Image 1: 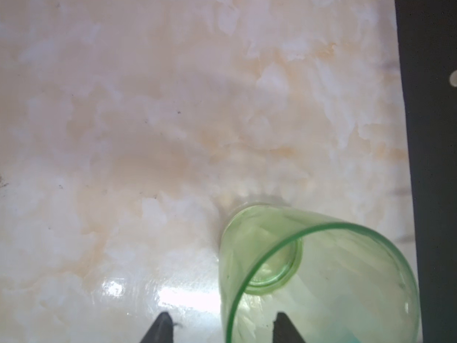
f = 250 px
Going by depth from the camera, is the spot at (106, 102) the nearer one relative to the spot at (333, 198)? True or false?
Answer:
True
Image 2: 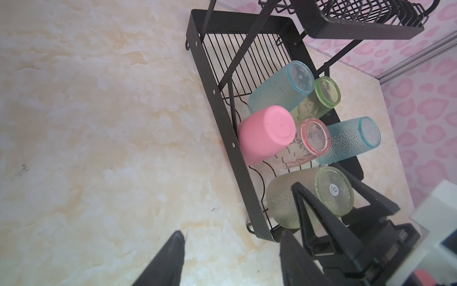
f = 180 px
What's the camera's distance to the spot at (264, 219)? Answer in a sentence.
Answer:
It's about 26.6cm away.
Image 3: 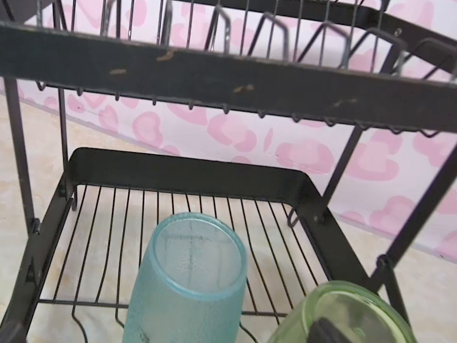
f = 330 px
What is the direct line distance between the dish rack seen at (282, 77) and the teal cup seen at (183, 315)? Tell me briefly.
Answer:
Around 12.5cm.
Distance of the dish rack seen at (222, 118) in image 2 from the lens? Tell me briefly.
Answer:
About 31.1cm from the camera.
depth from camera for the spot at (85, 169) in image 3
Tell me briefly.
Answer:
Around 36.1cm.
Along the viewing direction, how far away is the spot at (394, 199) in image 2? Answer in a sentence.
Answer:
The spot at (394, 199) in image 2 sits about 53.2cm away.
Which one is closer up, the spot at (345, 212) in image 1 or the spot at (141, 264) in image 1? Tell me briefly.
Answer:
Looks like the spot at (141, 264) in image 1.
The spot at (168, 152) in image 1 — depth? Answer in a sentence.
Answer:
The spot at (168, 152) in image 1 sits about 16.7cm away.
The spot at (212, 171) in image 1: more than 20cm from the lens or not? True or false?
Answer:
False
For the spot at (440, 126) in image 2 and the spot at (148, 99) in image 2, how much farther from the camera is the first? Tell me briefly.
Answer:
Something like 24.9cm.
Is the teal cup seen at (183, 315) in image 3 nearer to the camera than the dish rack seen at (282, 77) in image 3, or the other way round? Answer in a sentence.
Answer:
I'd say the dish rack.
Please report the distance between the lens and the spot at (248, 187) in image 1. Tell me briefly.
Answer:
17.9cm from the camera.
